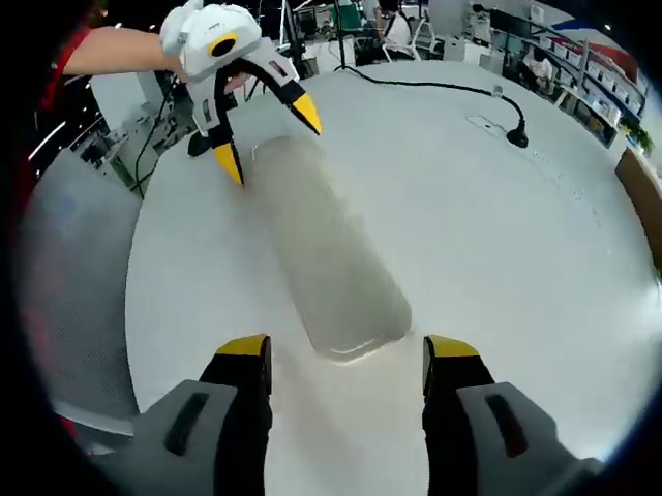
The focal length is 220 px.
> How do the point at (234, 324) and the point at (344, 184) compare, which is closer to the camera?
The point at (234, 324)
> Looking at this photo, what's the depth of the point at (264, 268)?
About 17.7 cm
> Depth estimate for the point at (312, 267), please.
About 16.9 cm
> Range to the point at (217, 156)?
About 18.7 cm
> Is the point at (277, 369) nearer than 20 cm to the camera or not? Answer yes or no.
Yes
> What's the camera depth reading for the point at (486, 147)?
About 22.3 cm
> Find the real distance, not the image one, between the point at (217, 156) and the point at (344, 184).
About 13.8 cm
